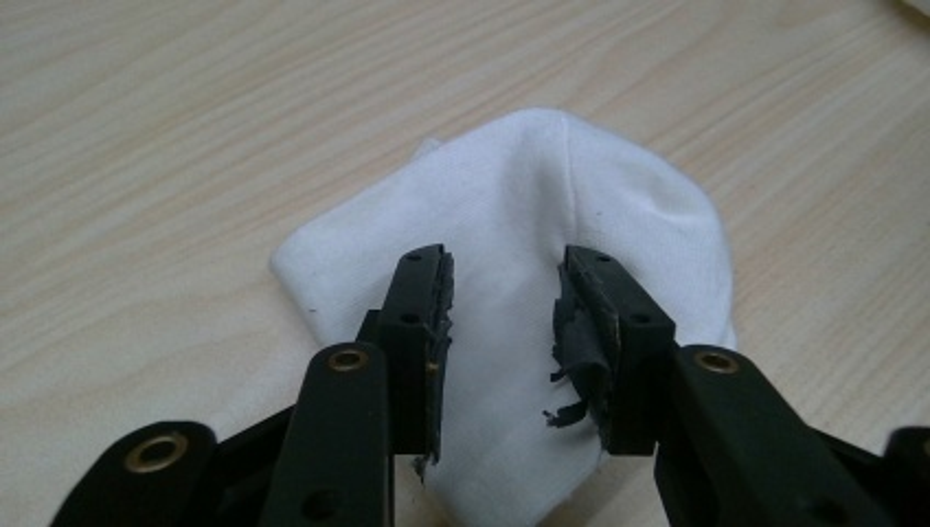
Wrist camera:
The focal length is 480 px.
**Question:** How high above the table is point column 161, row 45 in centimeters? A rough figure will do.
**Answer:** 0

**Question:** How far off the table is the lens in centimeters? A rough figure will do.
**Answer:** 11

